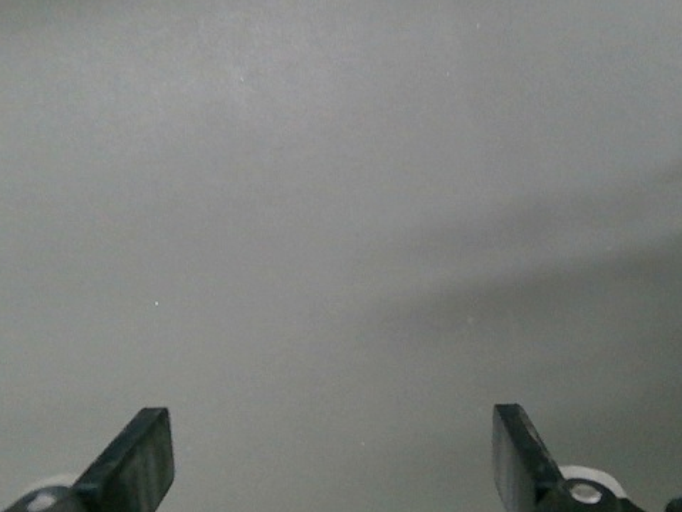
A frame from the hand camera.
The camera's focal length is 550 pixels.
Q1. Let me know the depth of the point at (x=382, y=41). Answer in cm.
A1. 51.3 cm

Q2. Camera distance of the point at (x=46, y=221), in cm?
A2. 57.6 cm

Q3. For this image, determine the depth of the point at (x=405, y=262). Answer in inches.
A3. 22.2 in

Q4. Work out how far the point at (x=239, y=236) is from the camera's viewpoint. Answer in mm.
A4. 568 mm

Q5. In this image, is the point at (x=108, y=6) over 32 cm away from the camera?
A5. yes

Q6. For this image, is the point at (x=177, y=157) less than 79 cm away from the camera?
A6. yes

